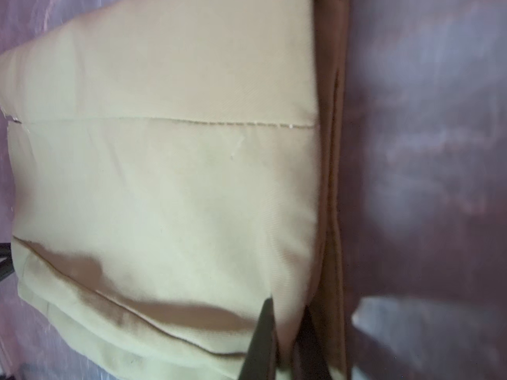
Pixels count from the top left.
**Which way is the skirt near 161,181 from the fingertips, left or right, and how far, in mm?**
Left 51 millimetres.

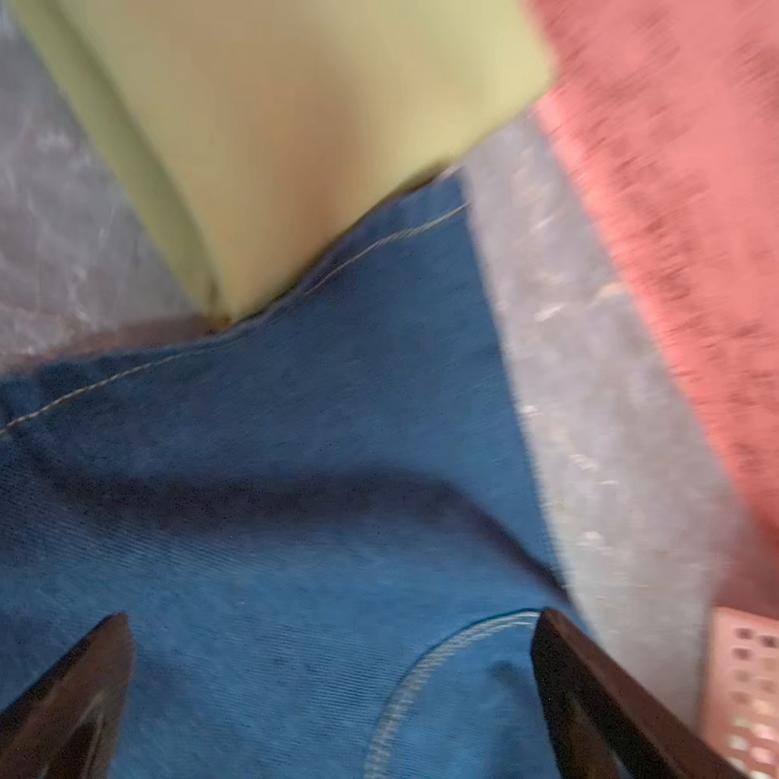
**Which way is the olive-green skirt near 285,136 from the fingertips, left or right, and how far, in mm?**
Left 15 millimetres.

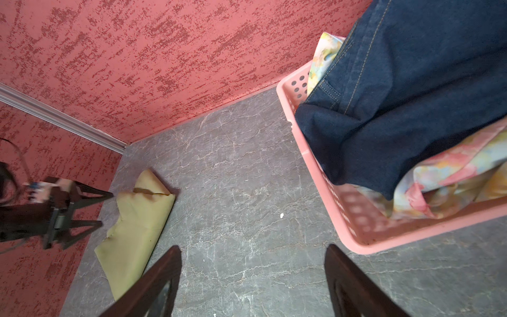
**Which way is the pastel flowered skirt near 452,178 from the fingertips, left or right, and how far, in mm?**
Right 188 millimetres.

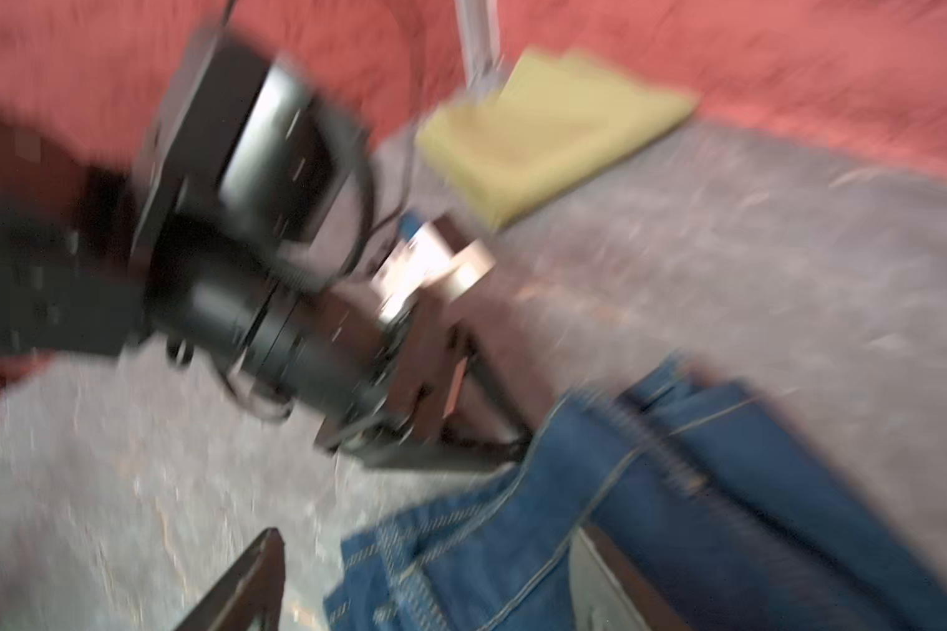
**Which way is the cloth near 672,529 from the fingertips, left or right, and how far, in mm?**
Right 111 millimetres.

